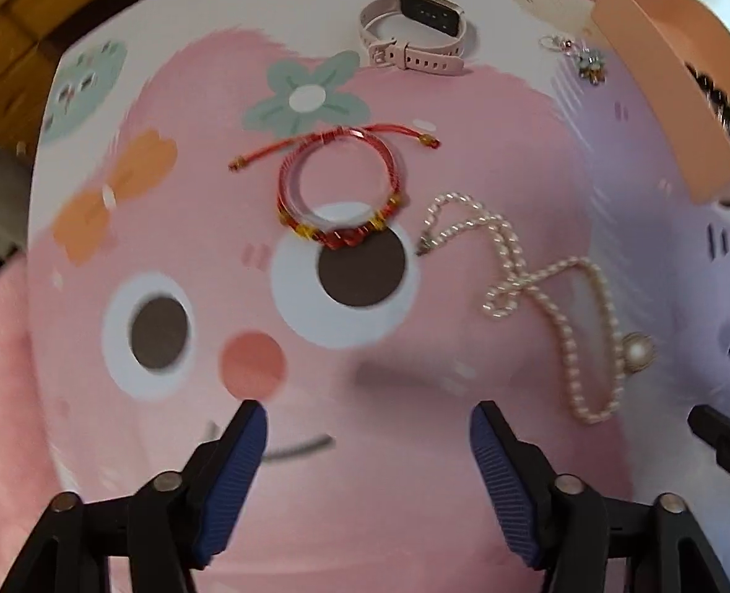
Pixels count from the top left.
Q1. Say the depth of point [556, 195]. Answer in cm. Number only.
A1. 17.2

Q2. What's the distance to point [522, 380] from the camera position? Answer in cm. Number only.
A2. 15.9

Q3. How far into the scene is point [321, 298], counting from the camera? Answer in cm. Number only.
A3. 17.4

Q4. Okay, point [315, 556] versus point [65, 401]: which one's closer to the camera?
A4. point [315, 556]

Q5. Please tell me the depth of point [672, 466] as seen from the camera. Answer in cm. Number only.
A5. 14.1

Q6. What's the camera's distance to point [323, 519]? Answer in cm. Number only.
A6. 15.6

